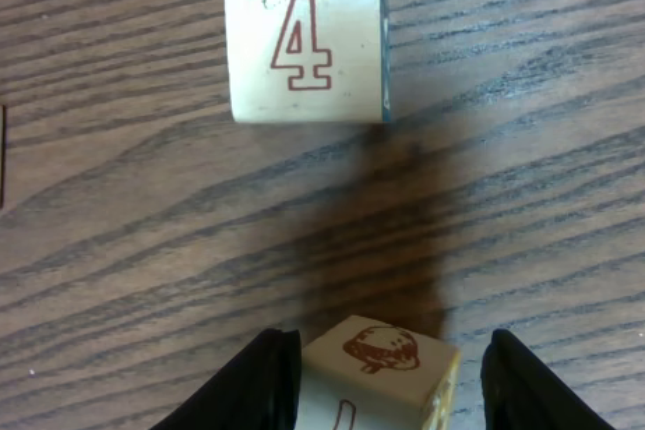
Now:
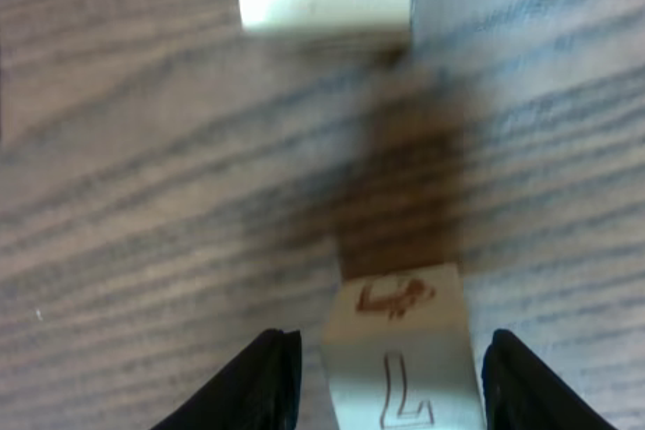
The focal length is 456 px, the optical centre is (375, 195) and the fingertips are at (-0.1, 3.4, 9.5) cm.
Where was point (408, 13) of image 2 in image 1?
[379, 107]
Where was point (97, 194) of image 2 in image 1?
[94, 257]
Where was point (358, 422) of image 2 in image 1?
out of view
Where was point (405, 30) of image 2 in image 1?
[377, 120]
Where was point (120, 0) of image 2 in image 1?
[123, 82]
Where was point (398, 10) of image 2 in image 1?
[370, 107]
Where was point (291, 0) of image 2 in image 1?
[276, 94]
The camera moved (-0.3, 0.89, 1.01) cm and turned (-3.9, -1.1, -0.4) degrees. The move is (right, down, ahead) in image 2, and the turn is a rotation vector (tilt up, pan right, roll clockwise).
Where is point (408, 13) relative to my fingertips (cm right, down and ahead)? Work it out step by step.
Same point in image 1: (379, 107)
Lens distortion: small
Corrected for the turn = (379, 107) rotated by (3.9, 1.1, 0.4) degrees = (389, 74)
Shift in y = 74 - 13 = 61 px
Pixels from centre = 74 - 195 = -121 px
Depth = (focal length * move down - pixels from centre * move ahead) / shift = (456 * 0.89 - (-121) * 1.01) / 61 = (405.84 - (-122.21)) / 61 = 528.05 / 61 = 8.7 cm
Right of the camera = (x - centre x) * depth / focal length = (408 - 375) * 8.7 / 456 = 0.6 cm
Down from the camera = (y - centre y) * depth / focal length = (13 - 195) * 8.7 / 456 = -3.5 cm
Offset = (right, down, depth) - fingertips = (0.6, -3.5, 8.7) - (-0.1, 3.4, 9.5) = (0.7, -6.9, -0.8) cm
If I closed now, would that point be between the fingertips? no
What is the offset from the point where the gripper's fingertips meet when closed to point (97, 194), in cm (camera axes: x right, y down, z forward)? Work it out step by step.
Same point in image 1: (94, 257)
Lens distortion: small
Corrected for the turn = (94, 257) rotated by (3.9, 1.1, 0.4) degrees = (107, 223)
Shift in y = 223 - 194 = 29 px
Pixels from centre = 223 - 195 = 28 px
Depth = (focal length * move down - pixels from centre * move ahead) / shift = (456 * 0.89 - 28 * 1.01) / 29 = (405.84 - 28.28) / 29 = 377.56 / 29 = 13.0 cm
Right of the camera = (x - centre x) * depth / focal length = (97 - 375) * 13.0 / 456 = -7.9 cm
Down from the camera = (y - centre y) * depth / focal length = (194 - 195) * 13.0 / 456 = 0.0 cm
Offset = (right, down, depth) - fingertips = (-7.9, 0.0, 13.0) - (-0.1, 3.4, 9.5) = (-7.8, -3.4, 3.5) cm
If I closed now, would that point be between the fingertips? no
